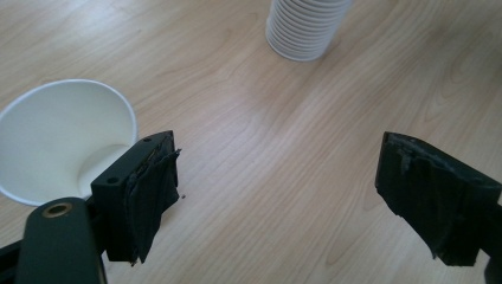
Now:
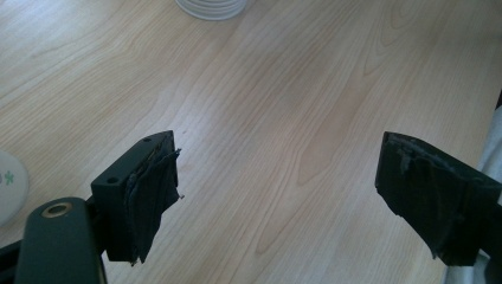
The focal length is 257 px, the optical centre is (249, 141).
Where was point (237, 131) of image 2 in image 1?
[314, 156]
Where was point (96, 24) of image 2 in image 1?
[205, 54]
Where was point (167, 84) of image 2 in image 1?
[259, 109]
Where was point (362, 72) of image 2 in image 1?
[423, 119]
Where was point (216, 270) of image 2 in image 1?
[292, 272]
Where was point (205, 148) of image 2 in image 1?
[287, 167]
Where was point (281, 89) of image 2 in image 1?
[352, 125]
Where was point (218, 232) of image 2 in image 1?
[295, 240]
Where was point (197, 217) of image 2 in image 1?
[278, 224]
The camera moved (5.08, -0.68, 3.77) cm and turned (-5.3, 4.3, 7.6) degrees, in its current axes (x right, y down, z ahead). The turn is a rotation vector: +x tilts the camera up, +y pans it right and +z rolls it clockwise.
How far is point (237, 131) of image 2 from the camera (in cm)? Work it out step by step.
Same point in image 1: (314, 156)
Lens distortion: small
Corrected for the turn = (314, 156) rotated by (5.3, -4.3, -7.6) degrees = (294, 125)
Disparity in x = 294 - 237 = 57 px
Pixels from centre = 294 - 249 = 45 px
Depth = (focal length · move right - pixels from centre · move ahead) / disparity = (257 · 5.08 - 45 · 3.77) / 57 = (1305.56 - 169.65) / 57 = 1135.91 / 57 = 19.9 cm
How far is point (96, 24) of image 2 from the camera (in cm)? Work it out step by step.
Same point in image 1: (205, 54)
Lens distortion: small
Corrected for the turn = (205, 54) rotated by (5.3, -4.3, -7.6) degrees = (169, 33)
Disparity in x = 169 - 96 = 73 px
Pixels from centre = 169 - 249 = -80 px
Depth = (focal length · move right - pixels from centre · move ahead) / disparity = (257 · 5.08 - (-80) · 3.77) / 73 = (1305.56 - (-301.6)) / 73 = 1607.16 / 73 = 22.0 cm
